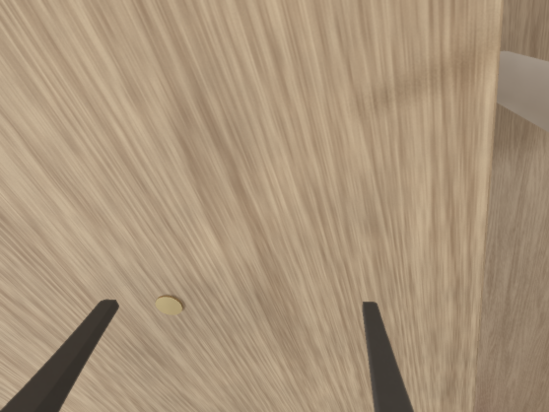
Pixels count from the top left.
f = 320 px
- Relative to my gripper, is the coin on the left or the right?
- Left
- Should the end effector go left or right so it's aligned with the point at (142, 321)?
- Left
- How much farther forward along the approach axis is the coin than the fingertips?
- 0.082 metres
